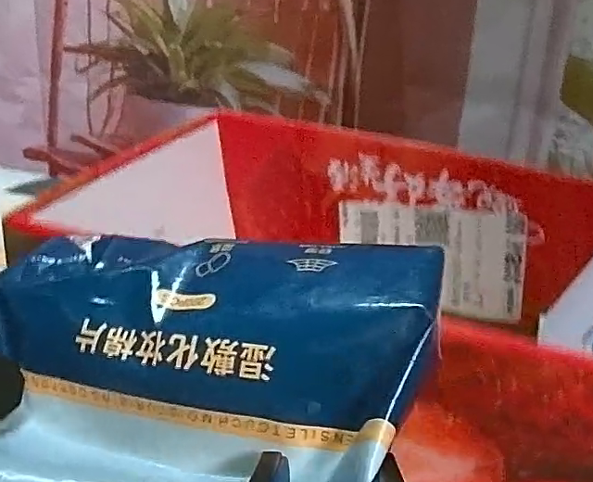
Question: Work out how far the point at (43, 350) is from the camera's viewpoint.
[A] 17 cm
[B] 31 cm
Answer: [A]

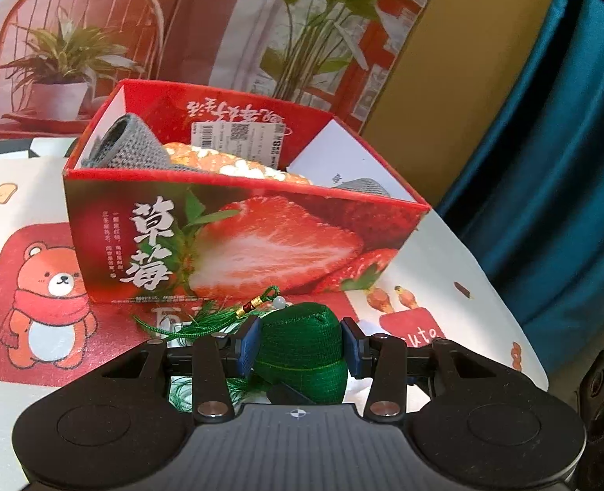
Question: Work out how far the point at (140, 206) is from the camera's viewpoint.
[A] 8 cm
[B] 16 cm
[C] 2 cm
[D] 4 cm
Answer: [B]

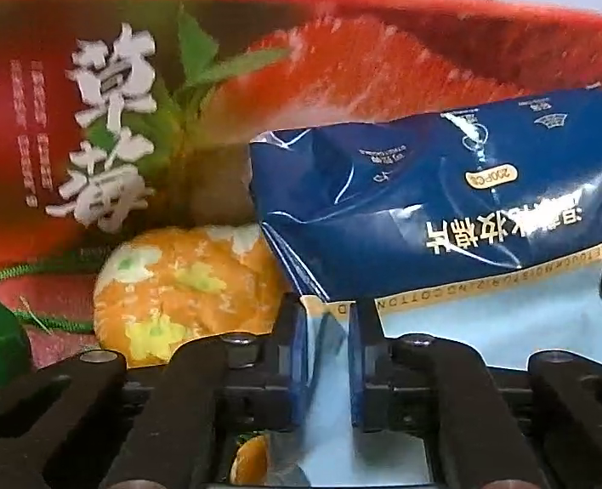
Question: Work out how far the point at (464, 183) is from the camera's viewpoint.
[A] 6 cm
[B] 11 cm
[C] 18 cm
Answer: [C]

